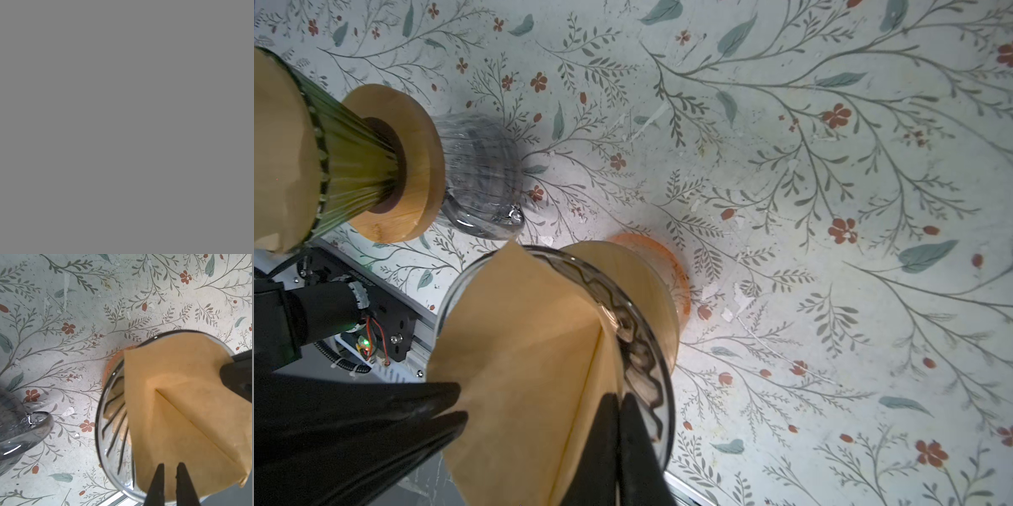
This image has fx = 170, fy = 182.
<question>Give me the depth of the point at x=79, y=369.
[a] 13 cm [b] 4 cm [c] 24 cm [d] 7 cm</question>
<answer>[c] 24 cm</answer>
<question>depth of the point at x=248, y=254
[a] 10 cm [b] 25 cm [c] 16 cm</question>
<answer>[b] 25 cm</answer>
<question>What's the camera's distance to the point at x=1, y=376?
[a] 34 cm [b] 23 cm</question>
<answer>[b] 23 cm</answer>
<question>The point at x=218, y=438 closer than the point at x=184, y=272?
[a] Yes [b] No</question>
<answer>[a] Yes</answer>
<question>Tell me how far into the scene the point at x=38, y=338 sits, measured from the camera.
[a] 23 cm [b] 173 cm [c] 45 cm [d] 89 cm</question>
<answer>[a] 23 cm</answer>
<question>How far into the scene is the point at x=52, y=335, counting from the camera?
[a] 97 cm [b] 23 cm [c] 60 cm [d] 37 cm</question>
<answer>[b] 23 cm</answer>
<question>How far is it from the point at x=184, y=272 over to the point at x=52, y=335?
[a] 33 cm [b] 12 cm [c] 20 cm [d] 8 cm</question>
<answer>[c] 20 cm</answer>
